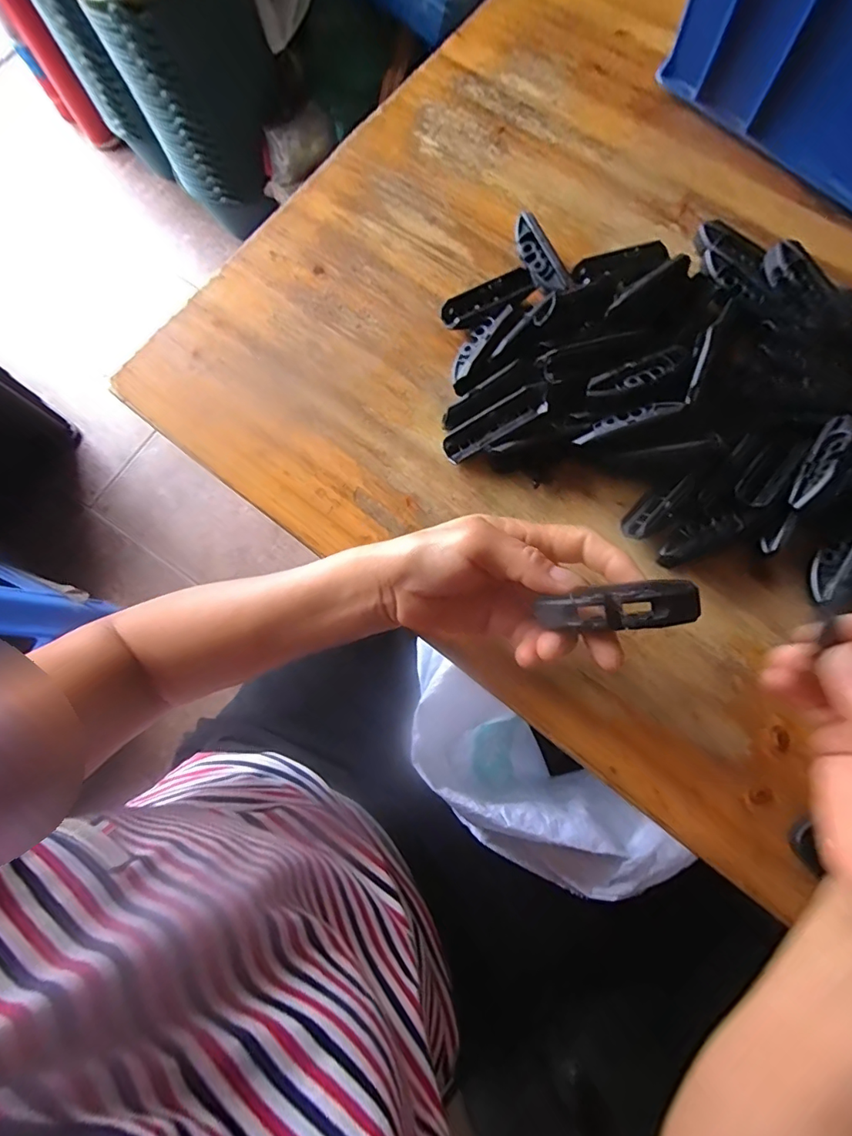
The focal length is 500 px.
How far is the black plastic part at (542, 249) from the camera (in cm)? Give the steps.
Edge pixels: (520, 213), (566, 290)
Physical span ≈ 6.6 cm
Span in the image = √((566 − 520)² + (290 − 213)²) = 90 px
Depth = focal length × physical span ÷ span in the image = 500 × 6.6 ÷ 90 = 36.7 cm
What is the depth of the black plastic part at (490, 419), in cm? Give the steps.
Edge pixels: (445, 454), (547, 392)
Physical span ≈ 8.0 cm
Span in the image = √((547 − 445)² + (454 − 392)²) = 119 px
Depth = focal length × physical span ÷ span in the image = 500 × 8.0 ÷ 119 = 33.6 cm
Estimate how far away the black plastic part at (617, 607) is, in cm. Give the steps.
Edge pixels: (534, 614), (700, 600)
Physical span ≈ 7.8 cm
Span in the image = √((700 − 534)² + (614 − 600)²) = 167 px
Depth = focal length × physical span ÷ span in the image = 500 × 7.8 ÷ 167 = 23.4 cm
